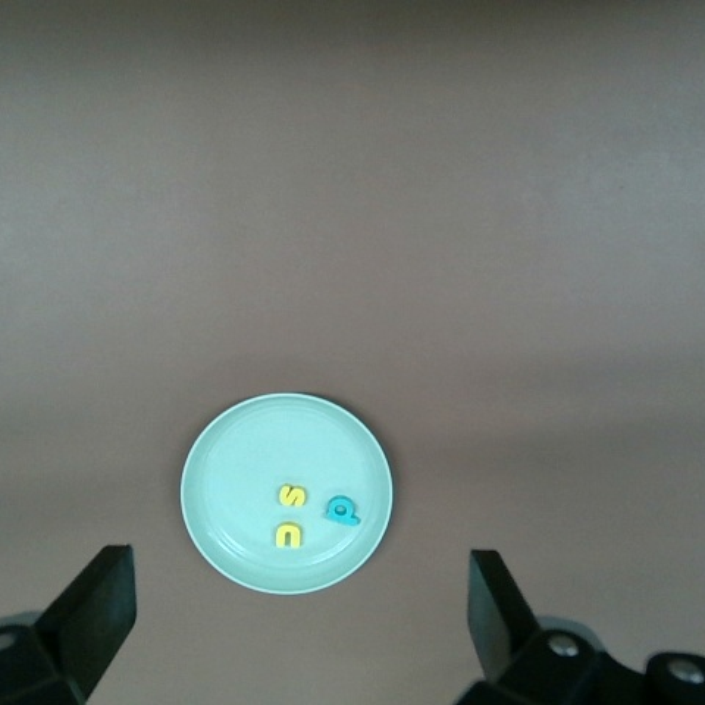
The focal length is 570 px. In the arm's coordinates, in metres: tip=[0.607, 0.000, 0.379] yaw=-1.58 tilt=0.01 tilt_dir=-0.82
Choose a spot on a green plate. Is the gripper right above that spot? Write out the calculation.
Green plate: pixel (285, 491)
Spot straight below the gripper: (325, 375)
Offset right in the picture ≈ -0.041 m
Offset up in the picture ≈ -0.111 m
Picture right, in the arm's axes = (cos(yaw), sin(yaw)) = (cos(-1.58), sin(-1.58)) = (-0.009, -1.000)
Picture up, in the arm's axes = (-sin(yaw), cos(yaw)) = (1.000, -0.009)
Move = offset right · picture right + offset up · picture up = -0.041 · (-0.009, -1.000) + (-0.111) · (1.000, -0.009) = (-0.111, 0.042) m
Target = tip + move = (0.607, 0.000) + (-0.111, 0.042) = (0.496, 0.042) m
Length of the move = √((-0.111)² + 0.042²) = 0.119 m
Lined up (within 0.02 m)? 0.119 ≥ 0.02, so no
